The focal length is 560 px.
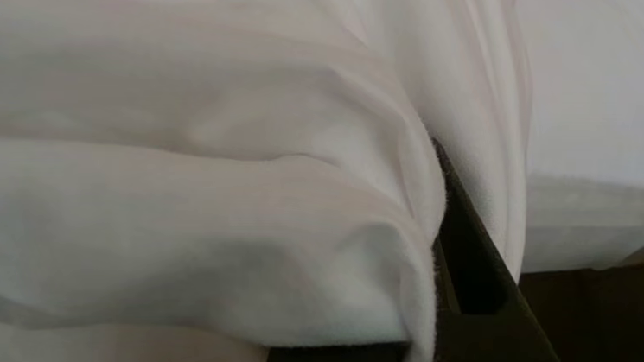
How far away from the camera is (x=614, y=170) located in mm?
392

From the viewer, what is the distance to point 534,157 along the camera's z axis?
36.8cm

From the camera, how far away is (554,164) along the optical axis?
373 millimetres

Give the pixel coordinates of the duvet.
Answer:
(133, 200)

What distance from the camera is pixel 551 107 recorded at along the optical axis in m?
0.372

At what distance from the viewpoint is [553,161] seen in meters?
0.373

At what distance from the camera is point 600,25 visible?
1.338 feet
